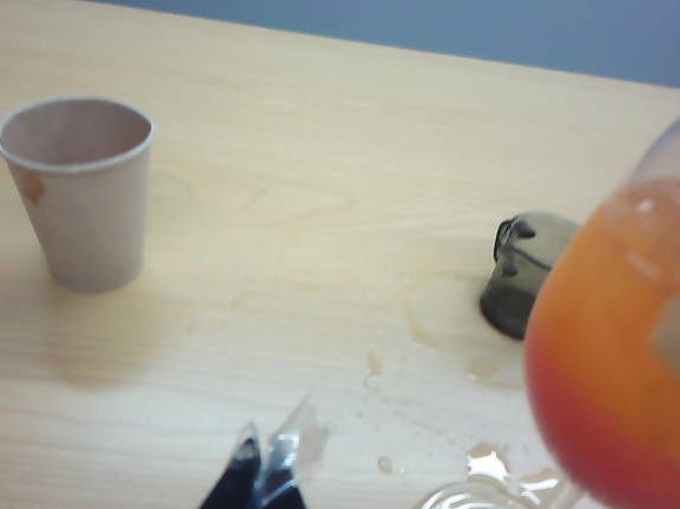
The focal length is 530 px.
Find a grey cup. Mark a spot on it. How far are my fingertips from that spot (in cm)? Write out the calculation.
Where the fingertips would meet: pixel (260, 460), depth: about 9.5 cm
Grey cup: pixel (76, 151), depth: about 30.9 cm
Ahead = object depth - fingertip depth = 30.9 - 9.5 = 21.4 cm
Right of the fingertips: about -12.7 cm
Down from the fingertips: about -9.3 cm
Distance = sqrt(ahead^2 + right^2 + down^2) = sqrt(21.4^2 + (-12.7)^2 + (-9.3)^2) = 26.6 cm
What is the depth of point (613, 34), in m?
0.695
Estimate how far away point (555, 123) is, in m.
0.592
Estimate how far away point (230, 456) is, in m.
0.249
